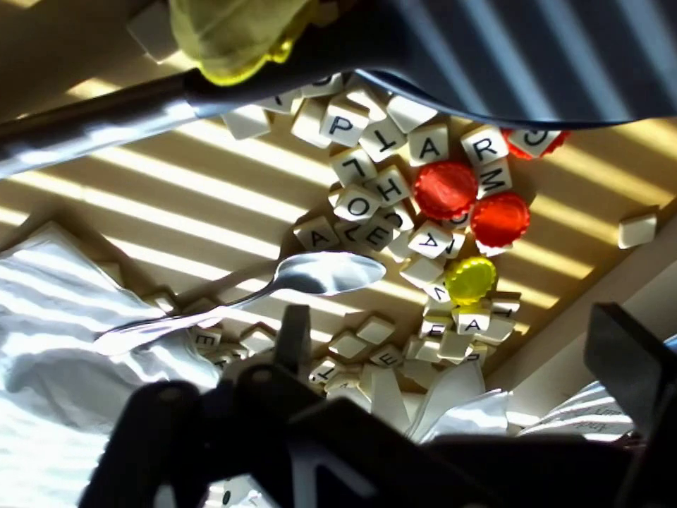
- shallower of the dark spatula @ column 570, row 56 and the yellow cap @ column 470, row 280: the dark spatula
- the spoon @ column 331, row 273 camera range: 0.284 metres
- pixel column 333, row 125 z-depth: 0.229 metres
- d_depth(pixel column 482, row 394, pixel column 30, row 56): 0.130 metres
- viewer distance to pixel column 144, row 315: 0.308 metres
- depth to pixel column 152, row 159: 0.249 metres
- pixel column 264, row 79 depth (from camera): 0.187 metres
